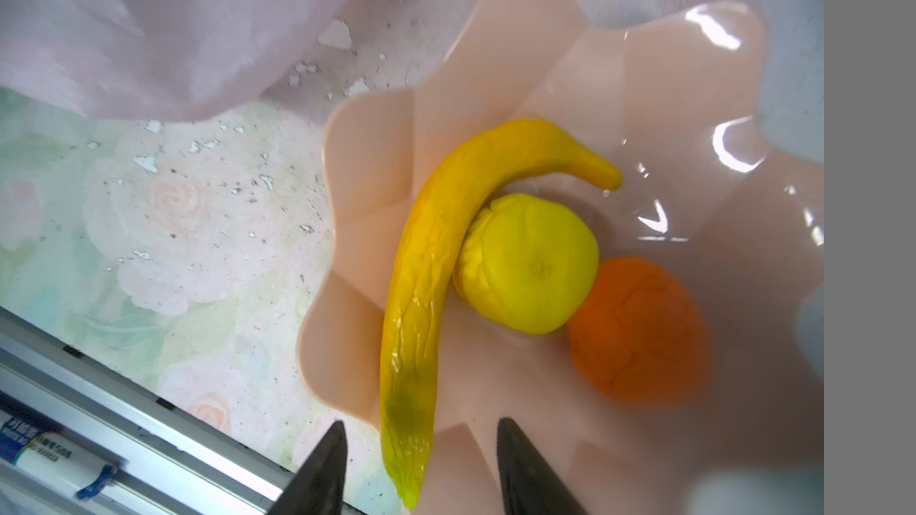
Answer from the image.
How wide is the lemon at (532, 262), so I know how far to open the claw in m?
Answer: 0.062 metres
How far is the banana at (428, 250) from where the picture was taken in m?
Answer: 0.121 metres
